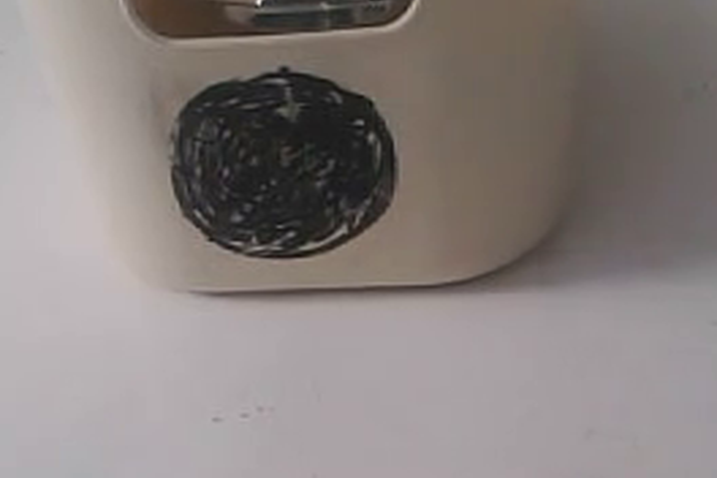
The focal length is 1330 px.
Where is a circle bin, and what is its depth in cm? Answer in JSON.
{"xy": [305, 44], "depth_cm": 36.3}
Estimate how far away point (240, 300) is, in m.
0.435
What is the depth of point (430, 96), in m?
0.372
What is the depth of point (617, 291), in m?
0.414
